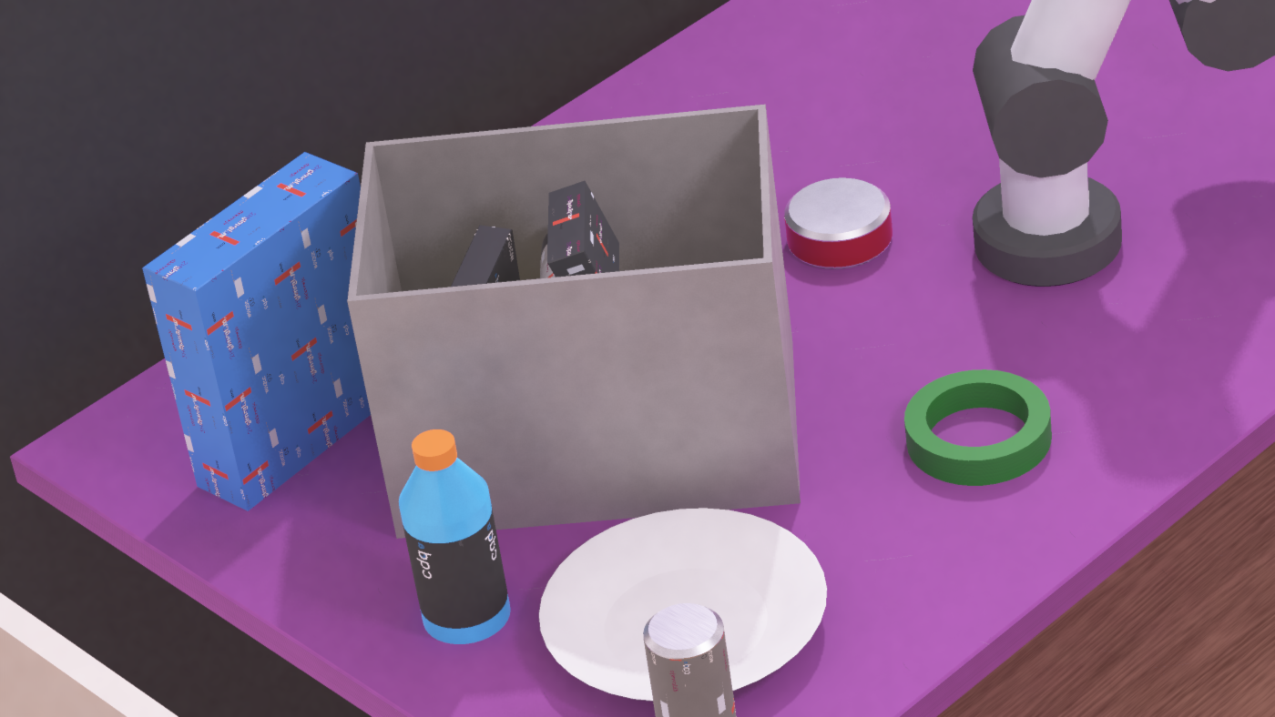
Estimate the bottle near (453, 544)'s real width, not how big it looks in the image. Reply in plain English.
Width-wise, the bottle near (453, 544) comes in at 0.06 m.
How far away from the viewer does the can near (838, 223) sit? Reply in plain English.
Along the camera's viewing axis, the can near (838, 223) is 2.83 m out.
